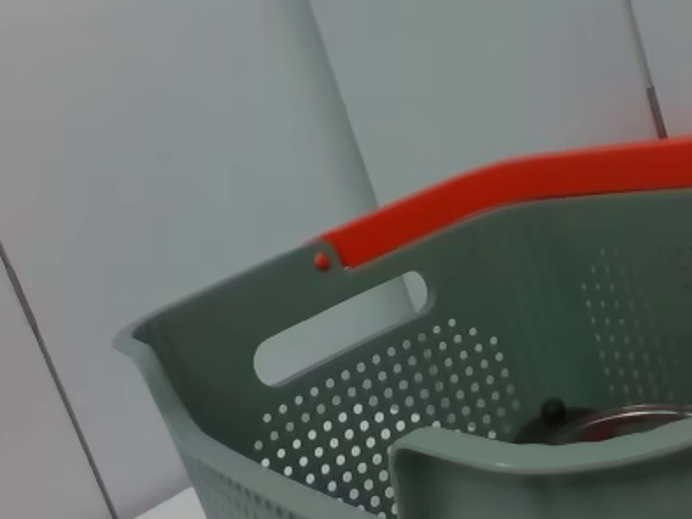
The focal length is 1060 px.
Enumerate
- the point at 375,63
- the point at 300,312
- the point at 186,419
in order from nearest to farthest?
the point at 186,419 < the point at 300,312 < the point at 375,63

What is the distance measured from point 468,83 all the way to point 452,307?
16.5 centimetres

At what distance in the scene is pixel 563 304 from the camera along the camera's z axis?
0.603 meters

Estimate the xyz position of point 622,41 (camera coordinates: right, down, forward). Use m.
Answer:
(0.142, -0.112, 0.537)

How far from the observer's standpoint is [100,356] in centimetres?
84.6

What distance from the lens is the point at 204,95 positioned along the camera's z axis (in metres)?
0.861

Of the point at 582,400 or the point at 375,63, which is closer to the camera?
the point at 582,400

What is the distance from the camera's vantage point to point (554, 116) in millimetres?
613

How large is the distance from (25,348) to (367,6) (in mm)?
362

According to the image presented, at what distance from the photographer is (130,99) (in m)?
0.836

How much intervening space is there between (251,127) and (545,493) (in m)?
0.683

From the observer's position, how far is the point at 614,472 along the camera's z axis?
0.709 ft

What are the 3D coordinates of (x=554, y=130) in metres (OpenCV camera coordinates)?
(0.123, -0.076, 0.618)

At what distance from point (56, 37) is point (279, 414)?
393mm

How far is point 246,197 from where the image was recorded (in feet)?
2.903

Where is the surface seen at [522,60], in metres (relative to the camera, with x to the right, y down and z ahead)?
(0.105, -0.118, 0.622)

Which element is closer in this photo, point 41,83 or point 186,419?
point 186,419

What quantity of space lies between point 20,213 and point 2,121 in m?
0.068

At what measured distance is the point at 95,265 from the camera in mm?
837

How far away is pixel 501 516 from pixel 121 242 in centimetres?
64.0

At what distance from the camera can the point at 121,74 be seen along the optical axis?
832mm

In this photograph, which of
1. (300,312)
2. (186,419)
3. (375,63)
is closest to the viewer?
(186,419)

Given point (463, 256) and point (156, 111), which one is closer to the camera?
point (463, 256)
